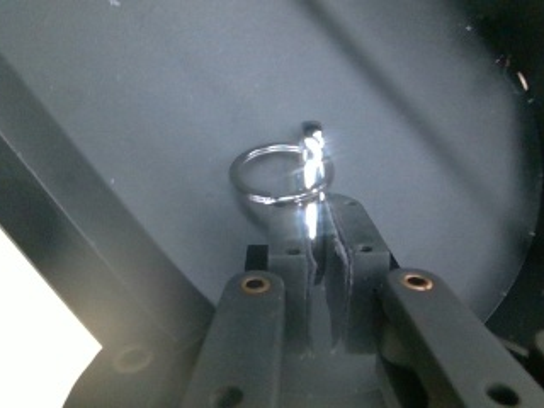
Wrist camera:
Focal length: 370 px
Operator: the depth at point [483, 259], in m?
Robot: 0.125 m
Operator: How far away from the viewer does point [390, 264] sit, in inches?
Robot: 3.1 in
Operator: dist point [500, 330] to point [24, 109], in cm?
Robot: 17.0 cm
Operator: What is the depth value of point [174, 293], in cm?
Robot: 12.2 cm
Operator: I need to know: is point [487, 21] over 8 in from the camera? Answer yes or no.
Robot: No
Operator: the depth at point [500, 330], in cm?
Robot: 11.7 cm
